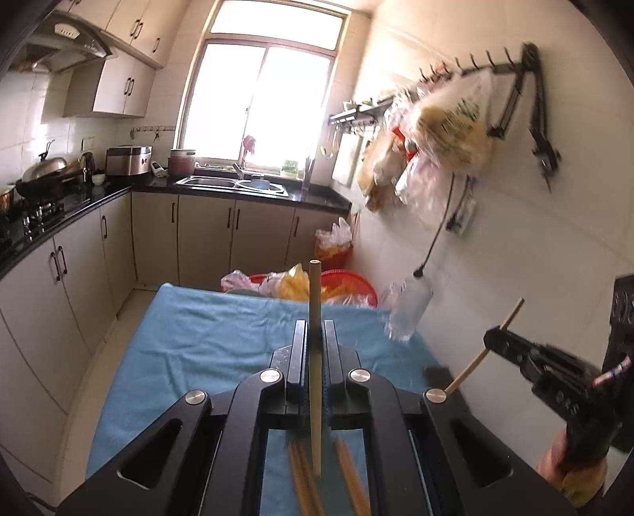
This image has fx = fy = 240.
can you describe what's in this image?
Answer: A black gripper holds a wooden stick over a blue-covered surface in a kitchen, with cabinets, a window and plastic bags hanging on the right wall.
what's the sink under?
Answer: The sink is under the window.
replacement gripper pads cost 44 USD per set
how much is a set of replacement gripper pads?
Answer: A set of replacement gripper pads costs 44 USD.
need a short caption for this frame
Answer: Robot gripper holding a wooden stick in a kitchen
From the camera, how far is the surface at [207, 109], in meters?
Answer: ~1.57 m.
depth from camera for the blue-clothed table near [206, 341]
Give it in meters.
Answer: ~0.44 m.
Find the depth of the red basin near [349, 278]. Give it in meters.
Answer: ~1.08 m.
